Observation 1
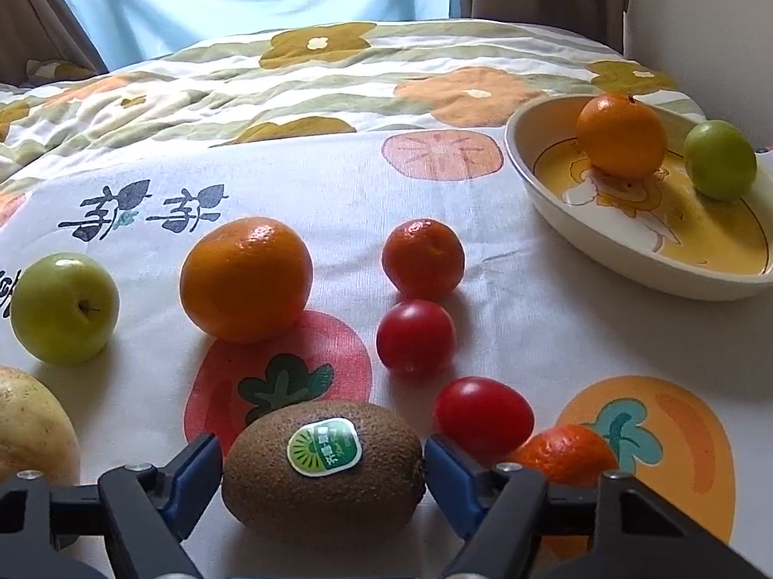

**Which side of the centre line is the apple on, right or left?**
left

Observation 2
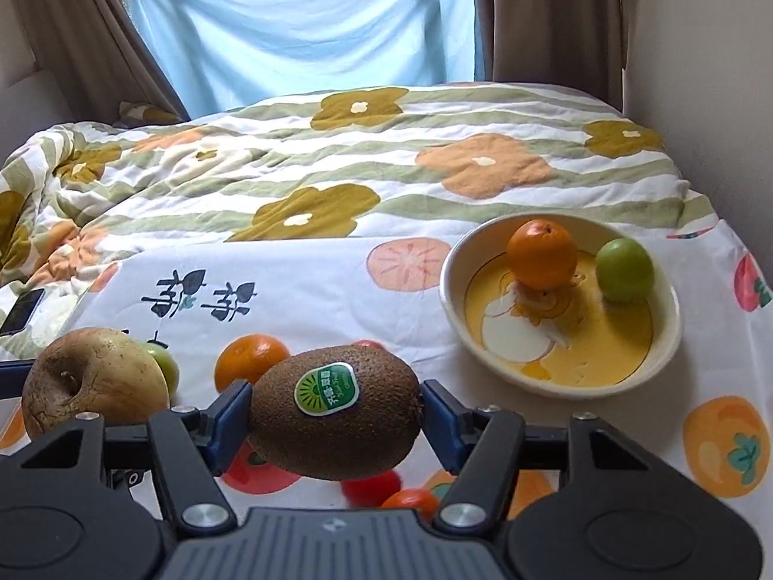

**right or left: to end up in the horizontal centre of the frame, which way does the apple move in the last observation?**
left

